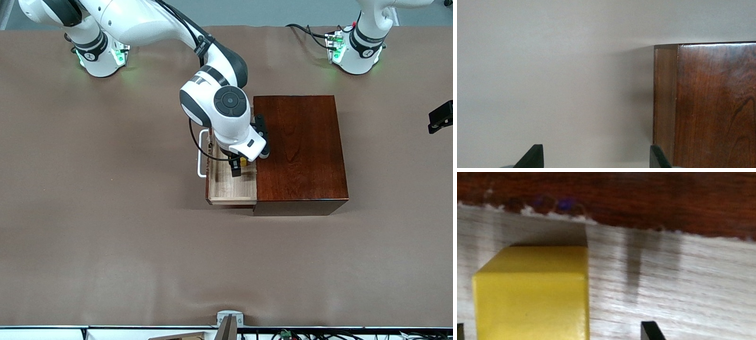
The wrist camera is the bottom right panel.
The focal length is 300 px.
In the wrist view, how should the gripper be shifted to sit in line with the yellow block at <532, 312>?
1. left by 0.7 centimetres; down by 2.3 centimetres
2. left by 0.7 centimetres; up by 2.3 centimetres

2.

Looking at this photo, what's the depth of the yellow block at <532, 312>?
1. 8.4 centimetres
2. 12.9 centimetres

2.

